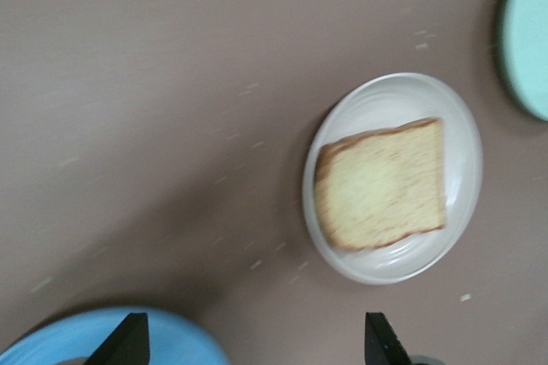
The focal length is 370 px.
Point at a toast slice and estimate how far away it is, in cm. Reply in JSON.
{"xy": [380, 180], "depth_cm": 34.4}
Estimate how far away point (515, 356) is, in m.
0.492
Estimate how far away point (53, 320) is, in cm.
27.9
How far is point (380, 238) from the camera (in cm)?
35.2
